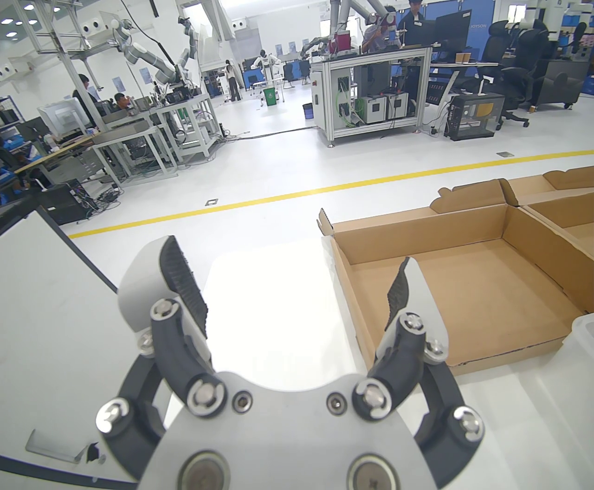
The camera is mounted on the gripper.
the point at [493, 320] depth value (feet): 1
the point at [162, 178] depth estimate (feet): 10
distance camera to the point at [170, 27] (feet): 12
